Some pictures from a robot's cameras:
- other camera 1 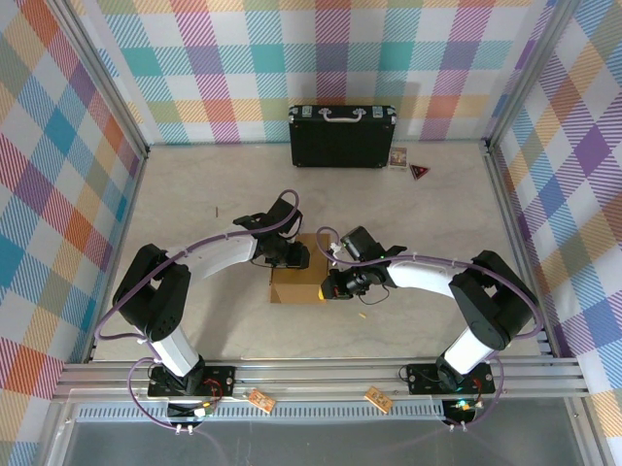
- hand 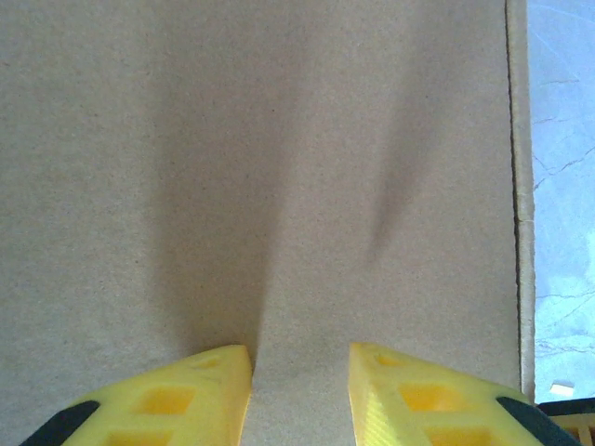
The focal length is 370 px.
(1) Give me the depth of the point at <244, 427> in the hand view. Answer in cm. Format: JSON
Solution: {"value_cm": 9.7}
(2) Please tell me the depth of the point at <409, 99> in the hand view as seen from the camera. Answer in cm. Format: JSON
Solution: {"value_cm": 10.0}
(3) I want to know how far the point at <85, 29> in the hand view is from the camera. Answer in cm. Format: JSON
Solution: {"value_cm": 8.5}
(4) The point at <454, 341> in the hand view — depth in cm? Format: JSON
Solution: {"value_cm": 10.8}
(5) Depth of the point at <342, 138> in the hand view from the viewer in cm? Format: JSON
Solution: {"value_cm": 9.6}
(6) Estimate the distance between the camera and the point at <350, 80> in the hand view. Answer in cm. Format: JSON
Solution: {"value_cm": 9.6}
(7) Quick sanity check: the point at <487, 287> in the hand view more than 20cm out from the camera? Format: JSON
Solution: {"value": false}
